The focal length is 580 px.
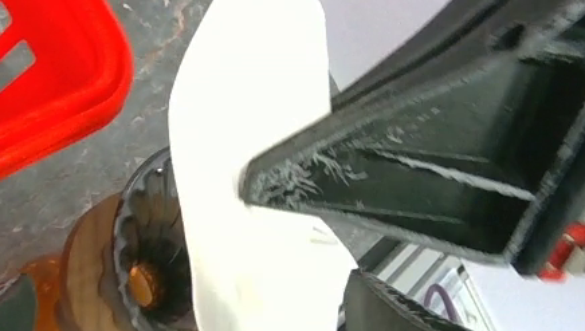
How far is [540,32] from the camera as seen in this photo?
0.15 m

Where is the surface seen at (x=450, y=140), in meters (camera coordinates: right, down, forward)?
(0.043, -0.007, 0.174)

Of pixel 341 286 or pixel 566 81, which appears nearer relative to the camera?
pixel 566 81

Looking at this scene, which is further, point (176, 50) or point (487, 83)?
point (176, 50)

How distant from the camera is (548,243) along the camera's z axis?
169 millimetres

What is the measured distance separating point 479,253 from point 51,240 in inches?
12.33

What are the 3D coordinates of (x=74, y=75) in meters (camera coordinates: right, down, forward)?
(-0.075, -0.031, 0.193)

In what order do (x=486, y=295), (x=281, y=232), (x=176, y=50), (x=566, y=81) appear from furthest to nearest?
(x=486, y=295)
(x=176, y=50)
(x=281, y=232)
(x=566, y=81)

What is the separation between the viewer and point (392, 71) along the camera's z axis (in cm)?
17.5

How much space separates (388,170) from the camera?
177 mm

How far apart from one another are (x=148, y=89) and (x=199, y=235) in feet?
1.17

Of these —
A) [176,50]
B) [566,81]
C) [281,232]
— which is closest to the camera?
[566,81]

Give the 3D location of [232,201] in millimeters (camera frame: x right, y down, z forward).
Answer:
(-18, 11, 175)

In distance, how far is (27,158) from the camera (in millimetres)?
161

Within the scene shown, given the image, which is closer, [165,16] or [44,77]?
[44,77]

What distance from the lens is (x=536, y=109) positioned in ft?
0.56

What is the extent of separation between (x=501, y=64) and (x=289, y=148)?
0.06m

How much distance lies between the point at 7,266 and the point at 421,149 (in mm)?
307

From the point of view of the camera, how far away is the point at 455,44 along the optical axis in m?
0.17

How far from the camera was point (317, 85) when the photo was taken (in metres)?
0.17

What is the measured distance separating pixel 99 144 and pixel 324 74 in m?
0.32

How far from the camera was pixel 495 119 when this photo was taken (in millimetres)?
173

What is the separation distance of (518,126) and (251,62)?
0.08 metres
